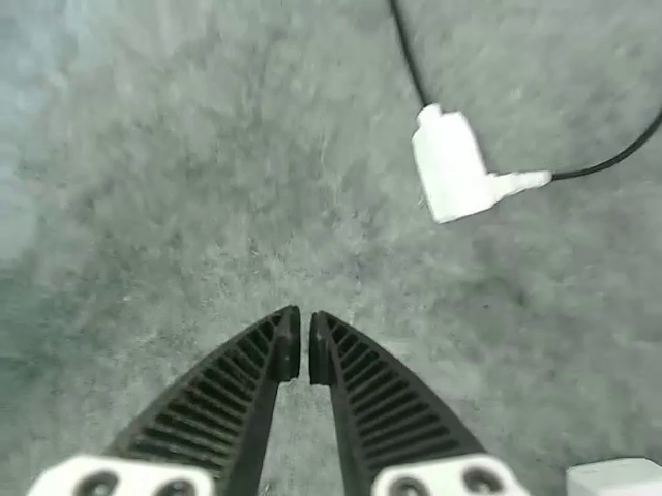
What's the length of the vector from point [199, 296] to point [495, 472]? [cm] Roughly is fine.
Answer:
19 cm
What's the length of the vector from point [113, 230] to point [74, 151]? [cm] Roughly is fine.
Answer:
4 cm
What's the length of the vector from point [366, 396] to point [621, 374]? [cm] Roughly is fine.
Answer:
21 cm
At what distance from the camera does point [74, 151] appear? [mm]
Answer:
236 mm
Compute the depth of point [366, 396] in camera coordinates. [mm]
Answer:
103 mm
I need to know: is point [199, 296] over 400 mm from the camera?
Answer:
no
